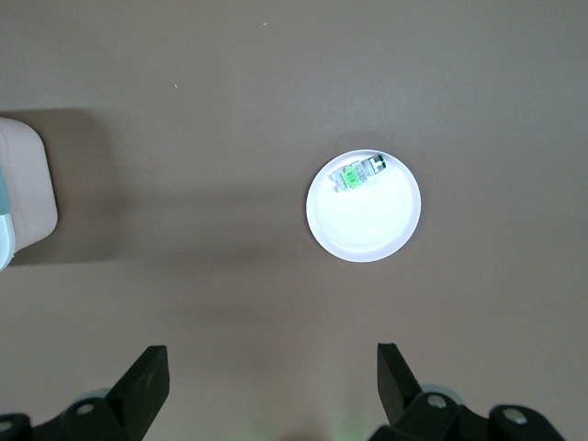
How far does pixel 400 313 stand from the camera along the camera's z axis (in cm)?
63.0

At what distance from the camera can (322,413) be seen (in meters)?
0.677

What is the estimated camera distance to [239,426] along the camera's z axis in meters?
0.687

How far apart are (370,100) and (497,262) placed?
350mm

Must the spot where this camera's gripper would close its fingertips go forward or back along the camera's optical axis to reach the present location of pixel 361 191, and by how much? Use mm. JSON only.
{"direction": "forward", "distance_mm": 419}

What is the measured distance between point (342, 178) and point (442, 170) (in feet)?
0.546

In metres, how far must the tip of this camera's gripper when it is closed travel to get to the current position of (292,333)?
0.499

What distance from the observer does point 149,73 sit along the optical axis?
0.555 m

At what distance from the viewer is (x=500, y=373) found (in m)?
0.650

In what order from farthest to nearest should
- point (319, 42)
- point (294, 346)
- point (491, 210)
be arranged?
point (294, 346)
point (491, 210)
point (319, 42)

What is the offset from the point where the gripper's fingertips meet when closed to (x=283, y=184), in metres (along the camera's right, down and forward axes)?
(-0.010, -0.122, 0.423)

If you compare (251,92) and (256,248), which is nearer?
(251,92)

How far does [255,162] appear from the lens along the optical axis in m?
0.581

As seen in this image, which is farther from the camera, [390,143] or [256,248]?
[256,248]

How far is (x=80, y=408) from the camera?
10.3 centimetres

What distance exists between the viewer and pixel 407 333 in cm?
63.7

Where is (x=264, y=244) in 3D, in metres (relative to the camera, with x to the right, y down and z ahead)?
(-0.054, 0.039, 0.609)

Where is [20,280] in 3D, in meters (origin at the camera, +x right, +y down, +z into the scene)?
(-0.496, 0.106, 0.634)

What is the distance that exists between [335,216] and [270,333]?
0.244m

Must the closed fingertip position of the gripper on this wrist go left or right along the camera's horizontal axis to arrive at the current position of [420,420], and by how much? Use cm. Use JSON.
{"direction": "right", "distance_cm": 4.5}

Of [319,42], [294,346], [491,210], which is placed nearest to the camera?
[319,42]

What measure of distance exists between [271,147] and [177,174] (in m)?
0.162

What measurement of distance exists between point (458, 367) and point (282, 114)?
55.1cm

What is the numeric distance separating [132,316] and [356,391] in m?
0.438

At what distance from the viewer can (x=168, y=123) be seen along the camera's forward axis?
571mm

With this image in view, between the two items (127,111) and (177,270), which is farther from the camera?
(177,270)

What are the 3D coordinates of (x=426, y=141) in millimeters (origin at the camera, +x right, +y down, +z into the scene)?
(209, -129, 567)
